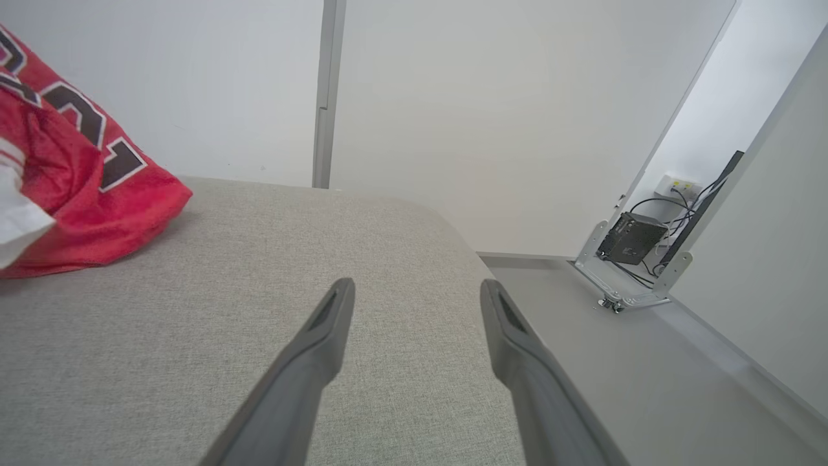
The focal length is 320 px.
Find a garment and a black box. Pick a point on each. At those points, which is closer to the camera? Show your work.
Garment: at (110, 196), depth ≈ 26.0 cm
Black box: at (636, 232), depth ≈ 123.8 cm
Depths: 26.0 < 123.8
Answer: garment
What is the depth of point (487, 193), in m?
0.883
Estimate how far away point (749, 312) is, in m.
0.804
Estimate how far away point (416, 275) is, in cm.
35.6
